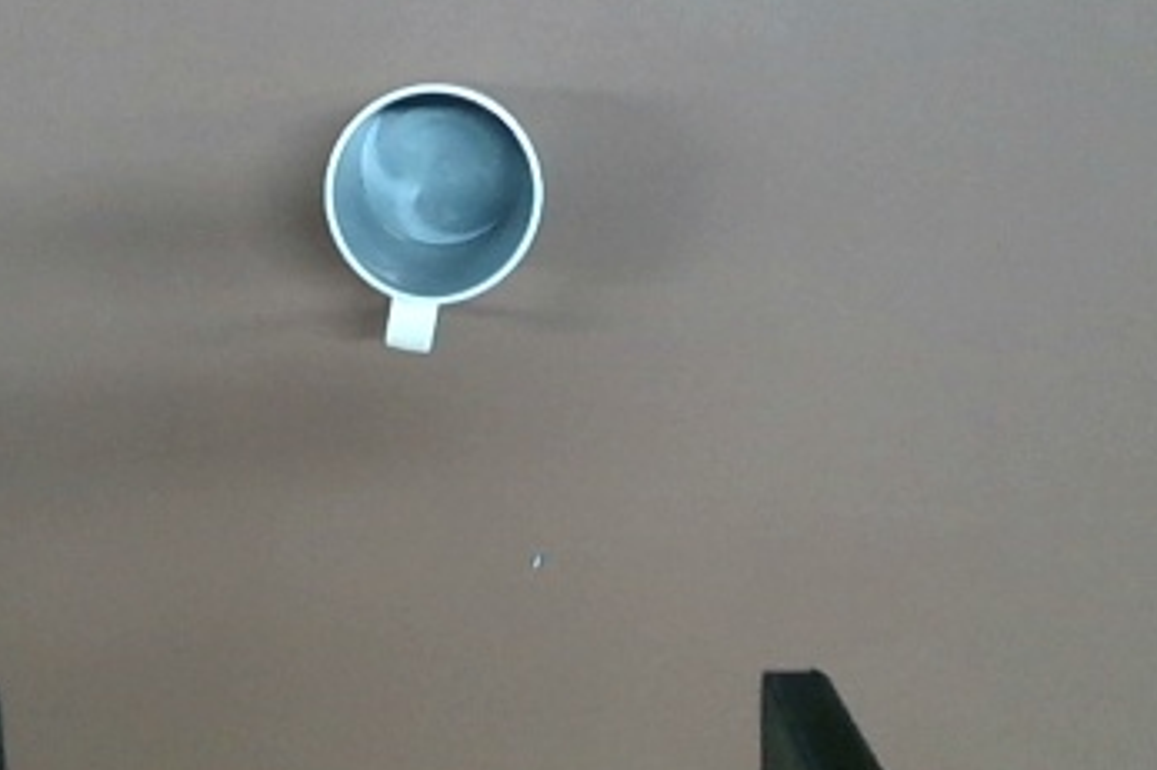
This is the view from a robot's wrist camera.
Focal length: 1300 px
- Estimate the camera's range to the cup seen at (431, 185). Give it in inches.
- It's roughly 22.6 in from the lens.
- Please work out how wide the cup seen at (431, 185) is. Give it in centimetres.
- I'd put it at 9.3 cm.
